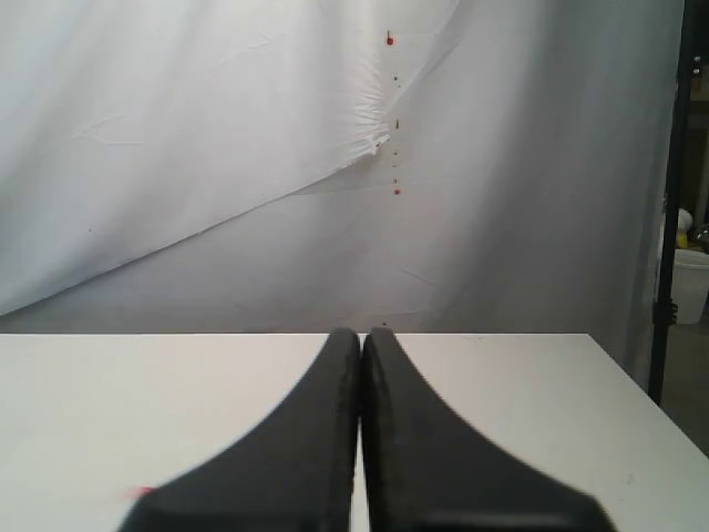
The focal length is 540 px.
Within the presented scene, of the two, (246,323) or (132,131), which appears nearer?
(132,131)

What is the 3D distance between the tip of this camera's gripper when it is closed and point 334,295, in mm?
900

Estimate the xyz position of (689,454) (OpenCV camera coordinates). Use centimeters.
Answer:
(29.9, 18.8, 49.1)

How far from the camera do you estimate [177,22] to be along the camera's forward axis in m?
0.873

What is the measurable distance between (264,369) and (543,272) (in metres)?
0.613

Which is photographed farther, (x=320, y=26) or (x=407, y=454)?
(x=320, y=26)

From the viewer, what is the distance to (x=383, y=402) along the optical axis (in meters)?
0.084

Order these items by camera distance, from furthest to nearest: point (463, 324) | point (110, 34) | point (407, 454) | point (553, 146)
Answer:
point (463, 324) → point (553, 146) → point (110, 34) → point (407, 454)

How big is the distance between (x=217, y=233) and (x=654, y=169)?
78.9 cm

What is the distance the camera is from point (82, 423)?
0.525 metres

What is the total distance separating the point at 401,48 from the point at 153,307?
0.637 meters

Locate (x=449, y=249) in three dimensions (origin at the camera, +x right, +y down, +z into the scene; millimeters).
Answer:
(176, 11, 1006)

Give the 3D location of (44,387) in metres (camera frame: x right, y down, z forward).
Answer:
(-0.329, 0.153, 0.588)

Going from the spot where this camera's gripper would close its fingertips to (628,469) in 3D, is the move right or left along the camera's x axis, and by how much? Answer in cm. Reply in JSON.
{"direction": "right", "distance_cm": 23.4}

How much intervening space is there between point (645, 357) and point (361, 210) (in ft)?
2.085

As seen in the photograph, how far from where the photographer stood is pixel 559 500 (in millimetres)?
56

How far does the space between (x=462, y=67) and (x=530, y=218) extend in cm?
29.7

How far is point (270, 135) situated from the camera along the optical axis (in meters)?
0.927

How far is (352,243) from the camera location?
0.994 metres

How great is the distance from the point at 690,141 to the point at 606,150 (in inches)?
6.09

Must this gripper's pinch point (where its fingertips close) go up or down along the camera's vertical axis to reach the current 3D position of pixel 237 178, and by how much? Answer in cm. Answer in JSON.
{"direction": "up", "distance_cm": 14.7}

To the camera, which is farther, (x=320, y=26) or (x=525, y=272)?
(x=525, y=272)

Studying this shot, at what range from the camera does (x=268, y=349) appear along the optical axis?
0.680 m

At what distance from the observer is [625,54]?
3.058 ft

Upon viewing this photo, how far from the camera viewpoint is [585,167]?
980 mm

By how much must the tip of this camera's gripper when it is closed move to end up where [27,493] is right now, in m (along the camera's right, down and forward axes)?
(-0.258, 0.162, 0.312)

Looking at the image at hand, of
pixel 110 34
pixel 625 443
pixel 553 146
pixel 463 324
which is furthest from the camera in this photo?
pixel 463 324
